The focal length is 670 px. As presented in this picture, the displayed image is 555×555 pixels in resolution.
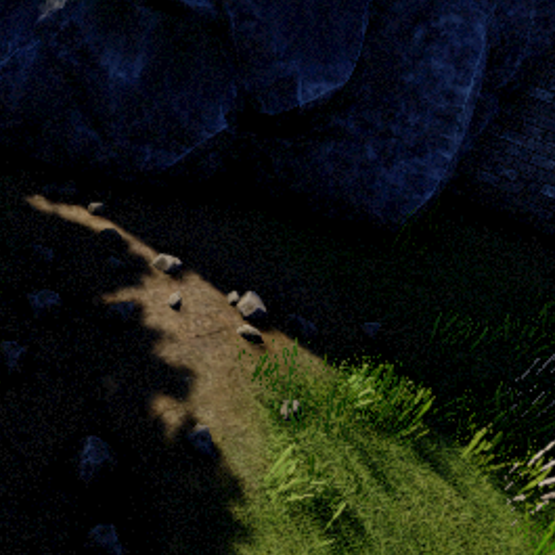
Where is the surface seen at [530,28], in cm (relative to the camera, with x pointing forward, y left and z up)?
(938, -339, 347)

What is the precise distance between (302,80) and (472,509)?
452cm

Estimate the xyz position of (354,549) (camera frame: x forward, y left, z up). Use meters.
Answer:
(5.14, -0.45, -1.74)

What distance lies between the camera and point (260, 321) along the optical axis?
657cm

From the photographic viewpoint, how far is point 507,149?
10.9 meters

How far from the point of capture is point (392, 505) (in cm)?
560

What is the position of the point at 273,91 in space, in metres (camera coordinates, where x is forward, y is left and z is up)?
(7.71, 0.07, 2.22)

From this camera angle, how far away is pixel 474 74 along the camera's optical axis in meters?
9.03

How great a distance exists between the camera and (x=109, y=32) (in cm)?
691

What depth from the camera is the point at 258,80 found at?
7.62 metres

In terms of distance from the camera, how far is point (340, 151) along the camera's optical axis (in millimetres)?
8710

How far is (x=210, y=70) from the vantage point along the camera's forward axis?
7.33m

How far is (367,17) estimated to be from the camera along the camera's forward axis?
8040 mm
